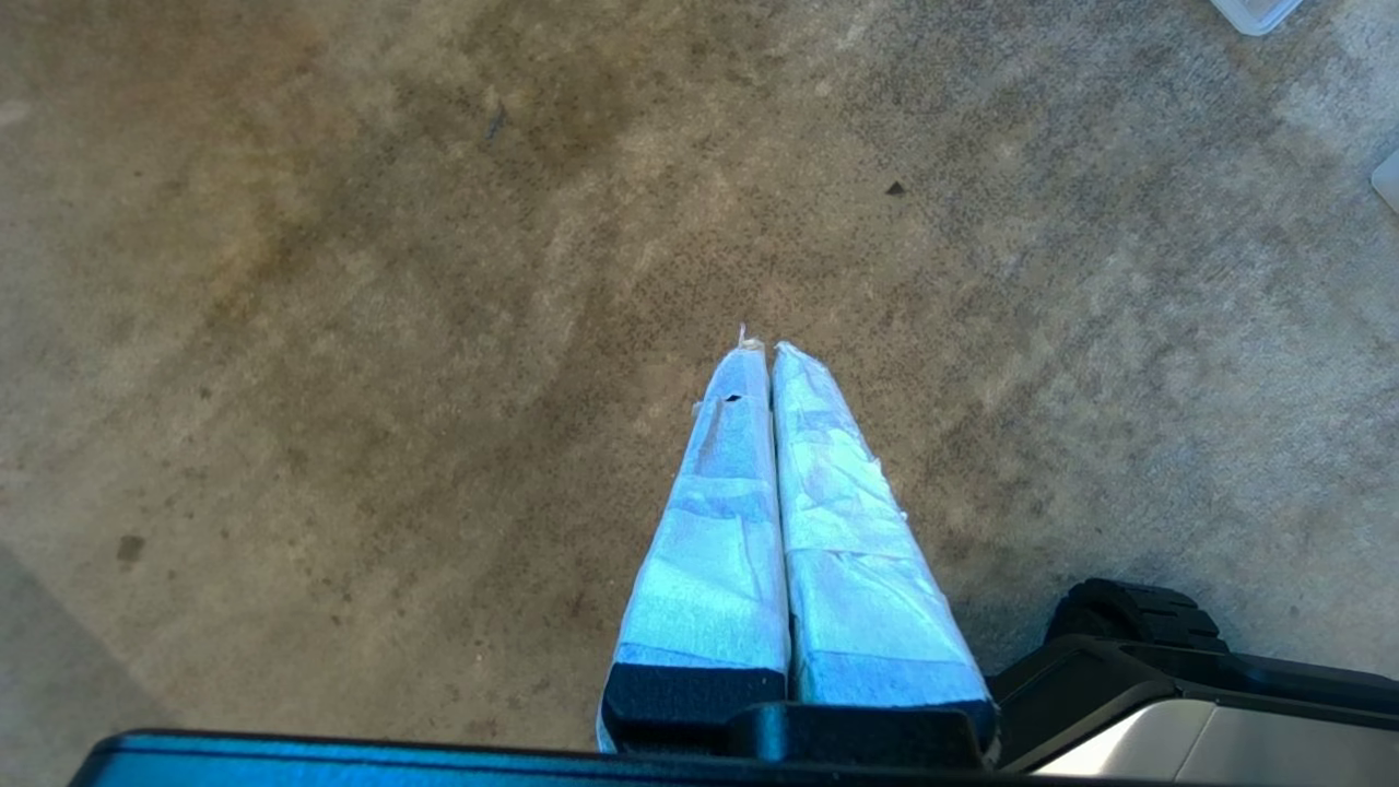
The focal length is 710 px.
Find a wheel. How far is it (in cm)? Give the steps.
Pixel: (1139, 613)
Edges: (1055, 609), (1210, 618)
Size in the image = √((1210 − 1055)² + (618 − 609)²) = 155 px
True size ≈ 10.8 cm
Distance from the camera = focal length × true size ÷ size in the image = 710 × 10.8 ÷ 155 = 49.5 cm
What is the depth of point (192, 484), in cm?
56.9
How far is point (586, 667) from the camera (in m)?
0.584
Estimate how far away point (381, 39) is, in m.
0.551
